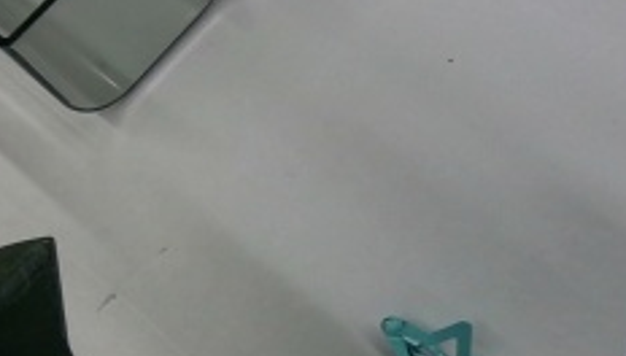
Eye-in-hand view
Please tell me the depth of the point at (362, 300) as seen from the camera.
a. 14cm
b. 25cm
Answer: a
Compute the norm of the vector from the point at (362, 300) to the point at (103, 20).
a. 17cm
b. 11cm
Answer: b
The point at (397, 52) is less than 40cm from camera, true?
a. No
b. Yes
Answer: b
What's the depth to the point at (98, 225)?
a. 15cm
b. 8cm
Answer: a
